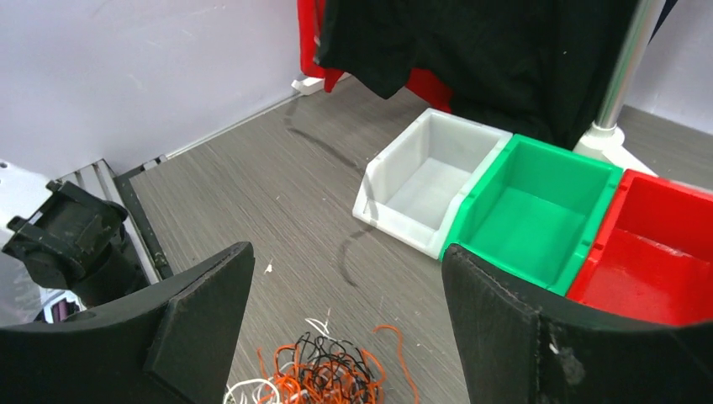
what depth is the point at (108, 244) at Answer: 400 millimetres.
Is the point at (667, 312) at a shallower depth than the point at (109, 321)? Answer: No.
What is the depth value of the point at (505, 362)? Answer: 88 millimetres.
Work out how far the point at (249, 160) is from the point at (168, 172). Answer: 138 millimetres.
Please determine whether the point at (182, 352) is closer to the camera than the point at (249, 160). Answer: Yes.
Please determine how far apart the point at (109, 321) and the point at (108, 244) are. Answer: 402 millimetres.
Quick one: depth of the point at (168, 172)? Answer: 603 millimetres.
